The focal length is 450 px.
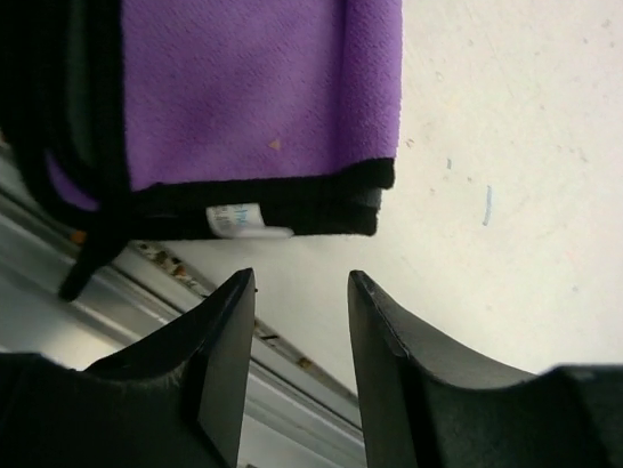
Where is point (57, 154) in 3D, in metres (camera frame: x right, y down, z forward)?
(-0.084, -0.026, 0.146)

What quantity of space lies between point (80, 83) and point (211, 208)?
0.059m

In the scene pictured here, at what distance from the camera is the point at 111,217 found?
0.513 feet

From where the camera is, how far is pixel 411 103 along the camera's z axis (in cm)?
22.0

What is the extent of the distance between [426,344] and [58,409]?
6.6 centimetres

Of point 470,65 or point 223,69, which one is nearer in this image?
point 223,69

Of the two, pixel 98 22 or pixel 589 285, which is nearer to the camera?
pixel 98 22

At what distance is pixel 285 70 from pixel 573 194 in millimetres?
237

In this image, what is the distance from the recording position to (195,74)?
0.156 m

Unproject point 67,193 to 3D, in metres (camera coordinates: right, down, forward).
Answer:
(-0.084, -0.014, 0.152)

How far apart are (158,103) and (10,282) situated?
0.083m

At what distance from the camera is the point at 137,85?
15.0 cm

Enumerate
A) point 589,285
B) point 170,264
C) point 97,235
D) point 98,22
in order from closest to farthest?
point 98,22
point 97,235
point 170,264
point 589,285

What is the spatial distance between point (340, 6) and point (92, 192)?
4.43 inches

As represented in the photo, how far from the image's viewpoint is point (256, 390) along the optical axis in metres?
0.224

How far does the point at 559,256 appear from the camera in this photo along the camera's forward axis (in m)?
0.319

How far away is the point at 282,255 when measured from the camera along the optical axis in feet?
0.691

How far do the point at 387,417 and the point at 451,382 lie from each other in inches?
1.08

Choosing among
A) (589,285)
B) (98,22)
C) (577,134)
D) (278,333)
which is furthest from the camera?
(589,285)

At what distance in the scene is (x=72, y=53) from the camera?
0.464 ft

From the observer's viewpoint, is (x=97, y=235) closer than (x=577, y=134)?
Yes

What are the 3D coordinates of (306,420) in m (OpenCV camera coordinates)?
(-0.003, 0.102, 0.247)

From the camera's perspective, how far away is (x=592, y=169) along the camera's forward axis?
1.008ft
